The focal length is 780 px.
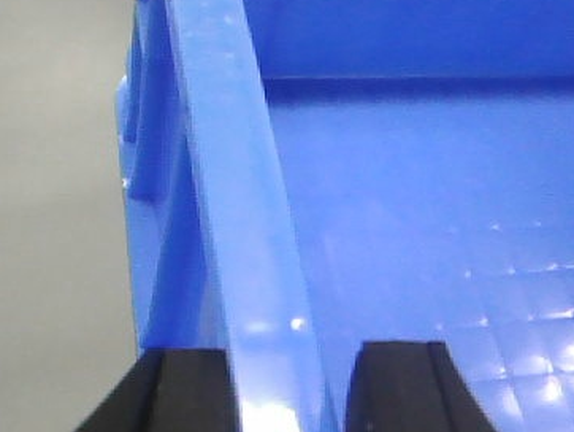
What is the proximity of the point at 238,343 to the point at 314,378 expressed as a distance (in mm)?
13

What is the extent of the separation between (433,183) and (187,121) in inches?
10.04

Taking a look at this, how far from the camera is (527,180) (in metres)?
0.376

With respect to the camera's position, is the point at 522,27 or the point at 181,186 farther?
the point at 522,27

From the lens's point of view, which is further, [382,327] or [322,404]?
[382,327]

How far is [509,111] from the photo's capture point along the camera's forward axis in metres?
0.395

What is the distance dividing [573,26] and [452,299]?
15.4cm

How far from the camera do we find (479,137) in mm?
383

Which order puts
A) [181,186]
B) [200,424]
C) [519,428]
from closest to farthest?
1. [200,424]
2. [181,186]
3. [519,428]

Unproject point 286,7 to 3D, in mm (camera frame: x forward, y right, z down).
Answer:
(337, 0, -92)

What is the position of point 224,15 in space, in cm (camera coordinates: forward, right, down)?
(13.1, -1.1, -3.4)

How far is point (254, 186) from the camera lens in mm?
105

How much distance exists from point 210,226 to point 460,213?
271 mm

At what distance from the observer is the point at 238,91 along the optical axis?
116mm

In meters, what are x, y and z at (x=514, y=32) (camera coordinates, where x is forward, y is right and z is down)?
(0.378, 0.112, -0.090)

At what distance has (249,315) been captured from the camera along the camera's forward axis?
9.4 centimetres

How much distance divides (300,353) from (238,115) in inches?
1.40

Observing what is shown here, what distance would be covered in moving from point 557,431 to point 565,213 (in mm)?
106

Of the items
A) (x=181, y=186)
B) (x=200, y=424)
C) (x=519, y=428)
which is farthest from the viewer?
(x=519, y=428)

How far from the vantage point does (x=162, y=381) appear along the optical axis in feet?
0.319

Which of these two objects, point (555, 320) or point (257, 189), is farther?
point (555, 320)

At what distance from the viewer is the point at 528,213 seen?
366 mm

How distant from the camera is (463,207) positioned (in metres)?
0.361
